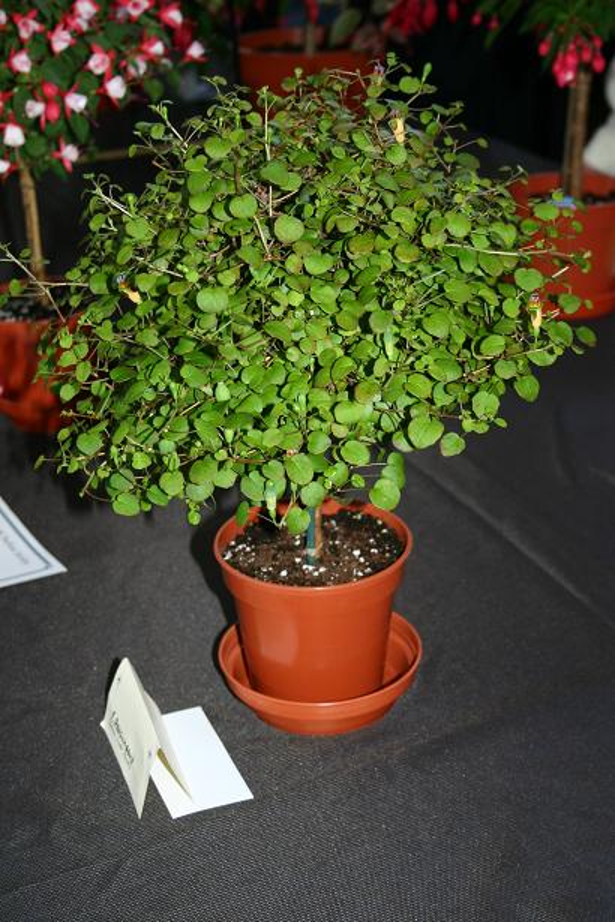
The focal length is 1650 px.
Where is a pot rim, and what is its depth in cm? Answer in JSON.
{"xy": [318, 588], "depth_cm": 105.9}
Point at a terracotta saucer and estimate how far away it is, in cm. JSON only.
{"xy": [327, 709], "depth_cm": 110.3}
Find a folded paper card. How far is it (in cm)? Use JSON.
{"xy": [168, 750], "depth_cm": 105.4}
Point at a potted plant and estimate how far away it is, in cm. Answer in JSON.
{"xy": [303, 357], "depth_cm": 97.5}
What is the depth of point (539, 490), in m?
1.417
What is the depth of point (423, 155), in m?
1.047
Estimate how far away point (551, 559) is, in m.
1.328
